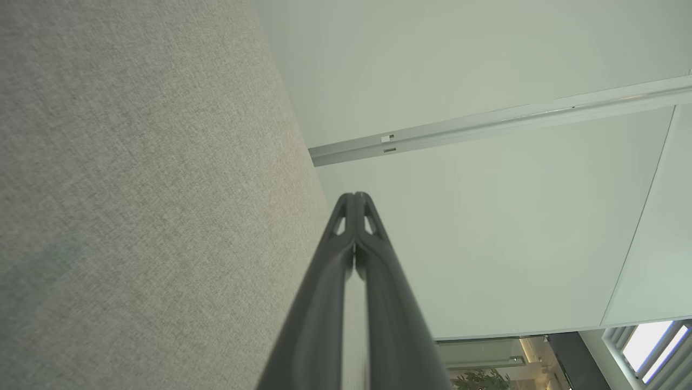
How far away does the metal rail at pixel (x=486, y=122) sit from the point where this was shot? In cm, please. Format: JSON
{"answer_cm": 71.1}

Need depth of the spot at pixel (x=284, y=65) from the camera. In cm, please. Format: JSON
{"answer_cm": 67.8}

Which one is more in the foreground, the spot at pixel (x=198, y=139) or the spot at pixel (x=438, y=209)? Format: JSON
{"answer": "spot at pixel (x=198, y=139)"}

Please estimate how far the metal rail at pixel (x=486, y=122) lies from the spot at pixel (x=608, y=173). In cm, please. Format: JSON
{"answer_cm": 40.5}

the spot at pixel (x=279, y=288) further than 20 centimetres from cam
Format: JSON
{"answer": true}

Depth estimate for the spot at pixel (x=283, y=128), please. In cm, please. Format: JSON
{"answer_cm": 35.4}

